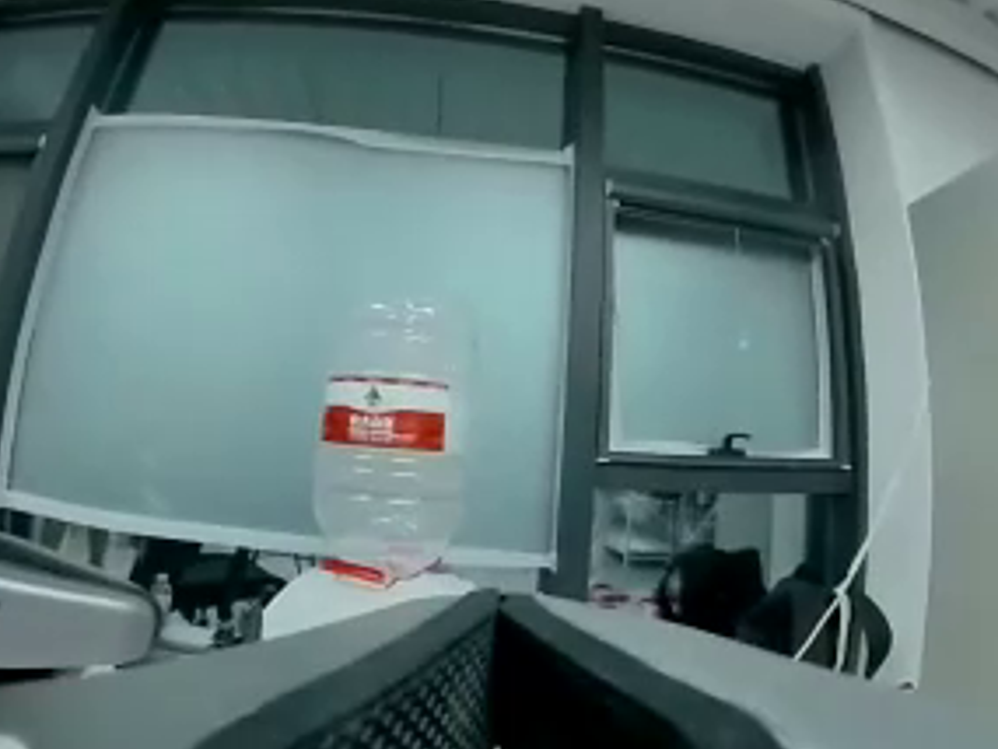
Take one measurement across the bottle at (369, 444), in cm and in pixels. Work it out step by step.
Real size ≈ 20.2 cm
Edge pixels: (320, 444), (460, 444)
Size in pixels = 460 − 320 = 140 px
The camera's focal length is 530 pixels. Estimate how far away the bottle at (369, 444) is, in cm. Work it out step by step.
Distance = focal length × real size / size in pixels = 530 × 20.2 / 140 = 76.5 cm
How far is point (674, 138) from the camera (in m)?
1.730
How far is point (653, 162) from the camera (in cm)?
169.0
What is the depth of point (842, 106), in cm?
160.2
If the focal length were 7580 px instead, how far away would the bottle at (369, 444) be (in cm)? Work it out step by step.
Distance = focal length × real size / size in pixels = 7580 × 20.2 / 140 = 1093.7 cm
